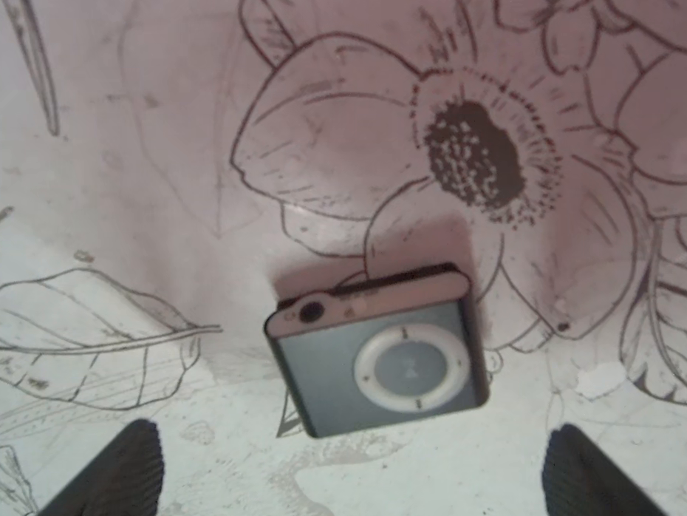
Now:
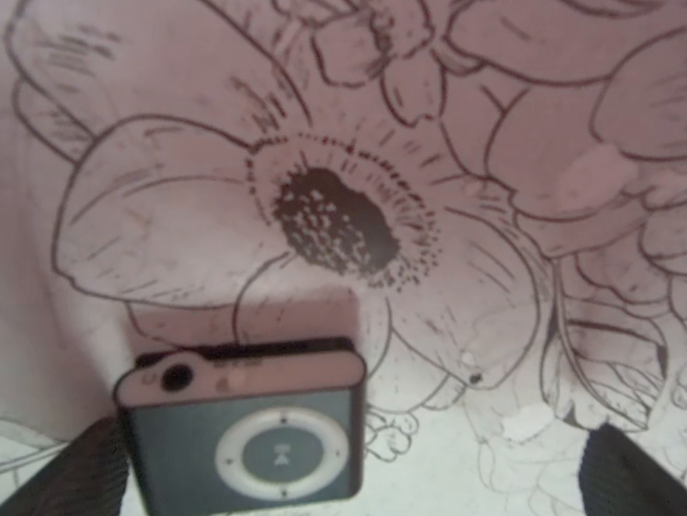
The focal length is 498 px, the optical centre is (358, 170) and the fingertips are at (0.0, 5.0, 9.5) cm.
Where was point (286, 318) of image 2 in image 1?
[411, 238]
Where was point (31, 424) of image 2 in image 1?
[173, 305]
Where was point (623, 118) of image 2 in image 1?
out of view
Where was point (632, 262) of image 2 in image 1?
out of view
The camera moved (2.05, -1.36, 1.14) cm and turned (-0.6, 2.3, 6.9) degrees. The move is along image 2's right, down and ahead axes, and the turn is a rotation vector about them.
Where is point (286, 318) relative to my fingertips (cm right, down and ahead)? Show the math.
In image 1: (411, 238)
Lens distortion: small
Corrected for the turn = (411, 238) rotated by (0.6, -2.3, -6.9) degrees = (398, 227)
Parallax in x = 398 - 286 = 112 px
Pixels from centre = 398 - 358 = 40 px
Depth = (focal length * move right - pixels from centre * move ahead) / parallax = (498 * 2.05 - 40 * 1.14) / 112 = (1020.9 - 45.6) / 112 = 975.3 / 112 = 8.7 cm
Right of the camera ≈ -1.3 cm
Down from the camera ≈ 2.4 cm
Offset = (right, down, depth) - fingertips = (-1.3, 2.4, 8.7) - (0.0, 5.0, 9.5) = (-1.3, -2.6, -0.8) cm
If I closed now, would that point be between the fingertips? no
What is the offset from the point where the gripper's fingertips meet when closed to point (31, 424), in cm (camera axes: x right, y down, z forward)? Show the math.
In image 1: (173, 305)
Lens distortion: small
Corrected for the turn = (173, 305) rotated by (0.6, -2.3, -6.9) degrees = (168, 324)
Parallax in x = 168 - 31 = 137 px
Pixels from centre = 168 - 358 = -190 px
Depth = (focal length * move right - pixels from centre * move ahead) / parallax = (498 * 2.05 - (-190) * 1.14) / 137 = (1020.9 - (-216.6)) / 137 = 1237.5 / 137 = 9.0 cm
Right of the camera ≈ -5.9 cm
Down from the camera ≈ 4.3 cm
Offset = (right, down, depth) - fingertips = (-5.9, 4.3, 9.0) - (0.0, 5.0, 9.5) = (-5.9, -0.7, -0.5) cm
If I closed now, would that point be between the fingertips? no
